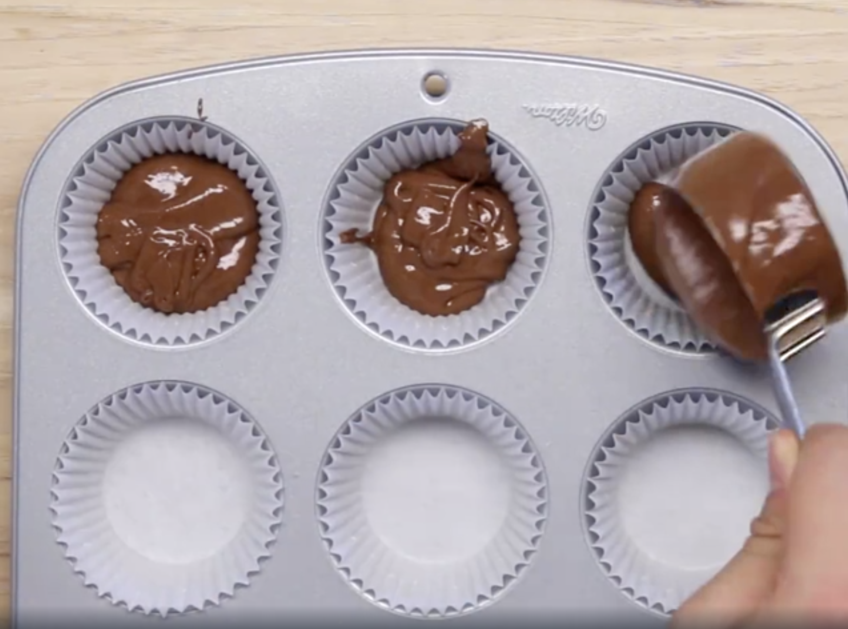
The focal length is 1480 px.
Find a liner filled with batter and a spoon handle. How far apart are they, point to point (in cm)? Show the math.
Liner filled with batter: at (435, 235), depth ≈ 44.0 cm
Spoon handle: at (784, 391), depth ≈ 40.5 cm
Offset in the image plane ≈ 10.5 cm
Depth offset = 44.0 - 40.5 = 3.5 cm
Straight-line distance = √(offset in the image plane² + depth offset²) = √(10.5² + 3.5²) = 11.1 cm
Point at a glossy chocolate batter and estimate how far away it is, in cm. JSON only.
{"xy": [444, 230], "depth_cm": 44.0}
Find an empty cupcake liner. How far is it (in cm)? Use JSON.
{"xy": [165, 498], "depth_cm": 45.8}
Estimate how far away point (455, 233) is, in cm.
44.0
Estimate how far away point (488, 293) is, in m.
0.448
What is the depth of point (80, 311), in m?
0.441
